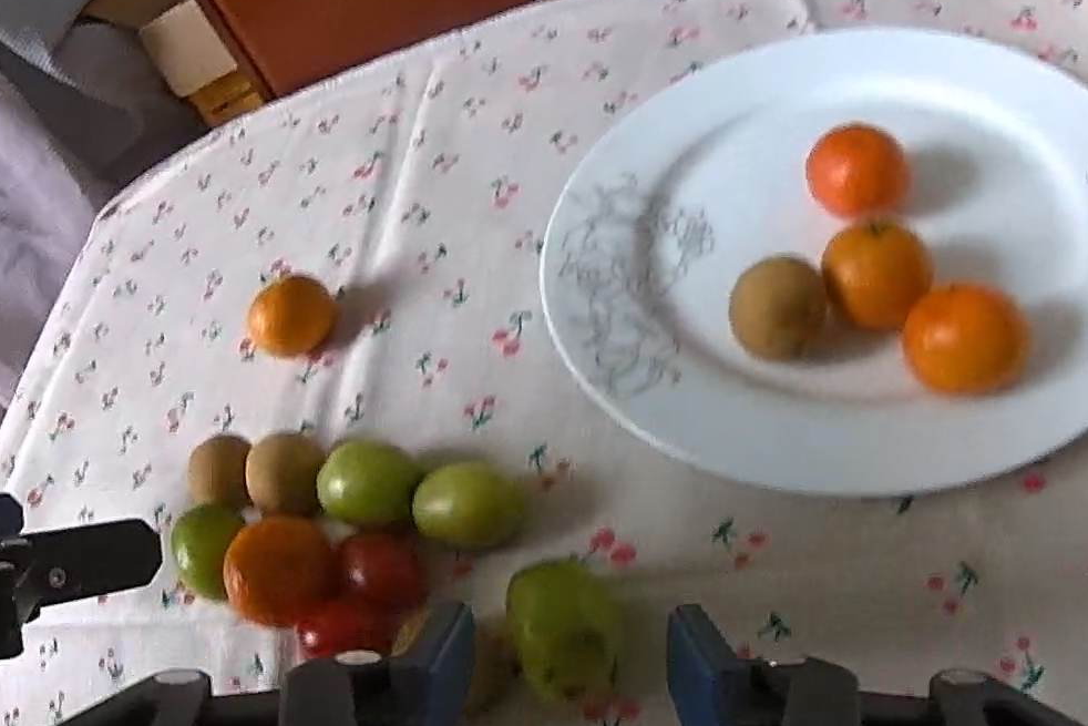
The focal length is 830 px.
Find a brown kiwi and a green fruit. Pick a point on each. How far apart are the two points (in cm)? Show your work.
Brown kiwi: pixel (777, 300), depth ≈ 20.9 cm
Green fruit: pixel (463, 505), depth ≈ 21.7 cm
Difference across the image ≈ 9.8 cm
Depth difference = 21.7 - 20.9 = 0.8 cm
Straight-line distance = √(difference across the image² + depth difference²) = √(9.8² + 0.8²) = 9.8 cm
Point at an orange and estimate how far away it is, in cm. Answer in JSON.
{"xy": [875, 265], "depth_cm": 20.3}
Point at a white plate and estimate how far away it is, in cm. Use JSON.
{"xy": [1042, 195], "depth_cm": 22.3}
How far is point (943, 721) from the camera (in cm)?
7.7
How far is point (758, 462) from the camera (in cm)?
19.8
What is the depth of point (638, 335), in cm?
23.9
